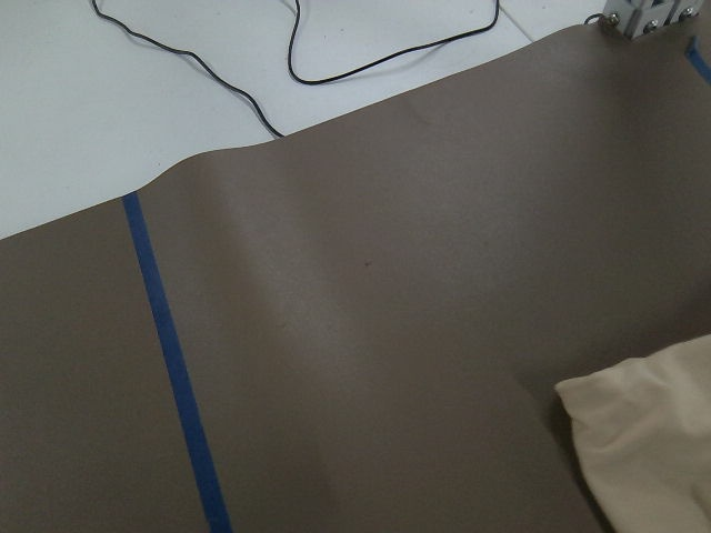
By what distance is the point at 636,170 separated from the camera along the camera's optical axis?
1.070 ft

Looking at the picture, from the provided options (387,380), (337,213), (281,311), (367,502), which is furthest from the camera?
(337,213)

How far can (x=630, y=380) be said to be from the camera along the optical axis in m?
0.26

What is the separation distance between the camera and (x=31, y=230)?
331 mm

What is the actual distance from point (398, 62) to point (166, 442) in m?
0.44

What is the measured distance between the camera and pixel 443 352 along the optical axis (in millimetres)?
277

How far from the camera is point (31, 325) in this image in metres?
0.30

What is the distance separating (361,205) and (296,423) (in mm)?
138

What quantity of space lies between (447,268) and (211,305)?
0.14 m

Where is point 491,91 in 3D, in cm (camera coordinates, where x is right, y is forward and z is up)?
(9.6, 36.6, 12.6)

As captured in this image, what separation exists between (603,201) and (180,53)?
469mm

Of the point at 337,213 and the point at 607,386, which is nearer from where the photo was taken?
the point at 607,386

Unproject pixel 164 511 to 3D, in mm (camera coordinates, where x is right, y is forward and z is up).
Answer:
(-91, 246, -116)

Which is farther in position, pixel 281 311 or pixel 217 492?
pixel 281 311

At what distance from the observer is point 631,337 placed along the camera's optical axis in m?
0.27

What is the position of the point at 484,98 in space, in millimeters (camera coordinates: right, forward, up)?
(91, 363, 121)

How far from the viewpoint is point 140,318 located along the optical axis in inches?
11.68

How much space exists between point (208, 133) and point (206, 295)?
26.1 cm

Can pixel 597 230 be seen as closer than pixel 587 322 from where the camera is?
No

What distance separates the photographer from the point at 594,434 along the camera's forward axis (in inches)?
9.87

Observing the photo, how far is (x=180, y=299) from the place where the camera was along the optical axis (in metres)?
0.30

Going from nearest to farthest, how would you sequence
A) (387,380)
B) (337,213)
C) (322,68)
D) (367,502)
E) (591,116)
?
(367,502) < (387,380) < (337,213) < (591,116) < (322,68)

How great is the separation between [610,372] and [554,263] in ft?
0.22
